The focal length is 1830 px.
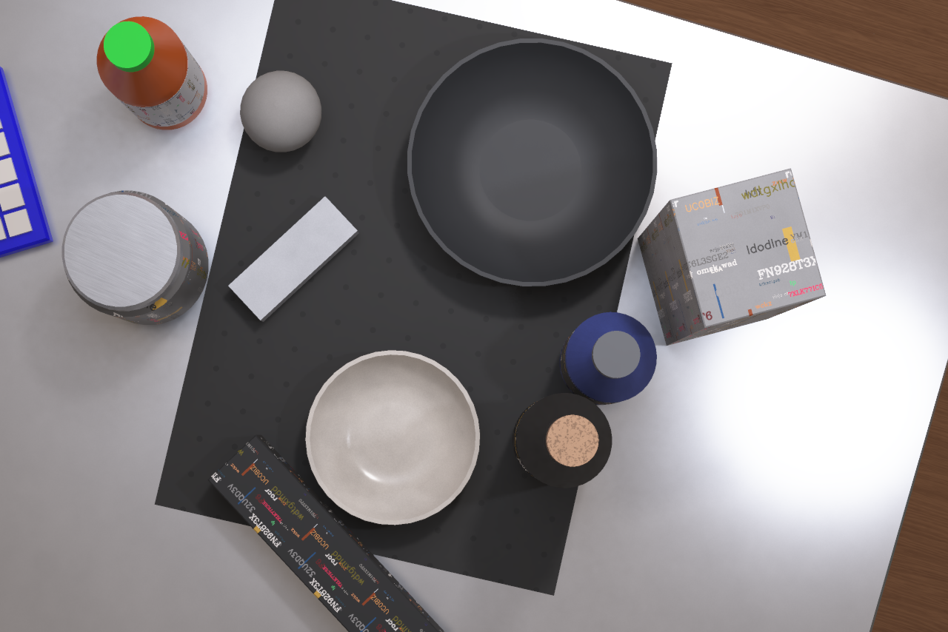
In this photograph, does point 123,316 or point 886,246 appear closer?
point 123,316

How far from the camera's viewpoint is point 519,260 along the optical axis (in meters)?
1.282

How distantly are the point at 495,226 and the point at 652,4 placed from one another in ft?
2.976

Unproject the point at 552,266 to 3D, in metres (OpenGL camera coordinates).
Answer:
(0.055, 0.034, -1.275)

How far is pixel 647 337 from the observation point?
119.8 cm

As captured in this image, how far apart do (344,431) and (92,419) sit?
0.179 metres

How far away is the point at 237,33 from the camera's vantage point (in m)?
1.311

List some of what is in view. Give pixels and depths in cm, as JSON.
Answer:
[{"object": "ball", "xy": [281, 111], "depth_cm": 125.1}, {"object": "bottle", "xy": [152, 72], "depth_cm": 118.1}]

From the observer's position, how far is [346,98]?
1.308 m

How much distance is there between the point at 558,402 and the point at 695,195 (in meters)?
0.157

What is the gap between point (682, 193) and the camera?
4.279 feet

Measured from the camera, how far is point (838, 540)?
50.71 inches

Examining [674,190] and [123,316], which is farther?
[674,190]

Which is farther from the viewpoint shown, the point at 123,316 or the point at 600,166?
the point at 600,166

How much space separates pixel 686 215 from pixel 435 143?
25.7cm

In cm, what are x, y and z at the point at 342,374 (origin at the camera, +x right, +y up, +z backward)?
(-9.1, -4.1, -126.5)

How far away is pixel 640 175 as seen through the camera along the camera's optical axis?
1274 millimetres

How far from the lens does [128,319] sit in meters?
1.229
